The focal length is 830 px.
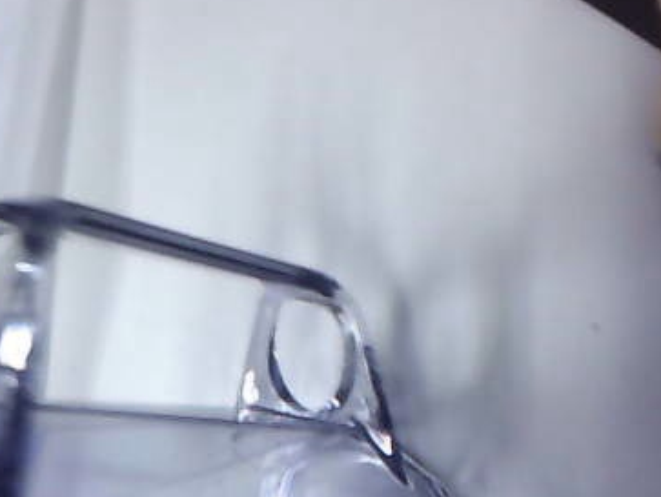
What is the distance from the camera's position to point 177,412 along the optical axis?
21.5 centimetres

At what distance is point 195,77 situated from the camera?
224 mm

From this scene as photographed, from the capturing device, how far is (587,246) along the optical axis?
0.15 metres

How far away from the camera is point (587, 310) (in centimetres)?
15.4

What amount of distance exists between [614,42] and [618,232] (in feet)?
0.11

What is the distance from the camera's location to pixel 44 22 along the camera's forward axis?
0.860ft

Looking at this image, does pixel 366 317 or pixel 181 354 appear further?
pixel 181 354

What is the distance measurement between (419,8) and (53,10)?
136mm

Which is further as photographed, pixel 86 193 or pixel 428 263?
pixel 86 193

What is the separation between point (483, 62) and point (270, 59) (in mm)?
59

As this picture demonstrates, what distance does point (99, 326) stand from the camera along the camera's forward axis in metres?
0.24

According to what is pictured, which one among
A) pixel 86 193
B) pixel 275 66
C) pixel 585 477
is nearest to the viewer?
pixel 585 477

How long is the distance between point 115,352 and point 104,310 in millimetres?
13

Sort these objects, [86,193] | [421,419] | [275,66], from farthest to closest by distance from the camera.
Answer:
1. [86,193]
2. [275,66]
3. [421,419]

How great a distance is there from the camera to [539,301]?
159 mm

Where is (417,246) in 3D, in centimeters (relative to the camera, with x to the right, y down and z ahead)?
(1.8, 0.0, 17.7)

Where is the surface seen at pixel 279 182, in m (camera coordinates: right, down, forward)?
(-0.012, -0.016, 0.202)

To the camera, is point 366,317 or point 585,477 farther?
point 366,317

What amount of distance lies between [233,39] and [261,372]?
0.09m

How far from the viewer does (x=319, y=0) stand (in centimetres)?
20.0

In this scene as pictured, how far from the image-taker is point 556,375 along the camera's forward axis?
156mm

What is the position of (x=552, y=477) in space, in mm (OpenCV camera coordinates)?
(41, 42, 154)

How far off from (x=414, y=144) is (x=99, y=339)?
0.376 ft
